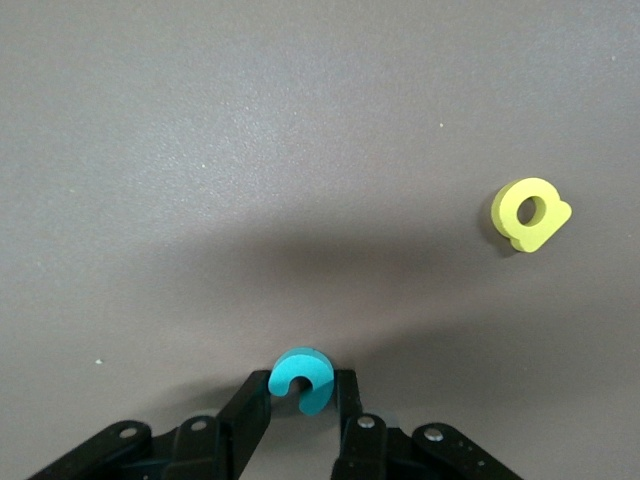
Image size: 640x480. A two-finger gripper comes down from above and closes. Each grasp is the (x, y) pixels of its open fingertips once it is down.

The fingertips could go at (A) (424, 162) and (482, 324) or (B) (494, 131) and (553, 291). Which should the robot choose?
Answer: B

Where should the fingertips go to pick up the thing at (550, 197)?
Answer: [[517, 279], [529, 152]]

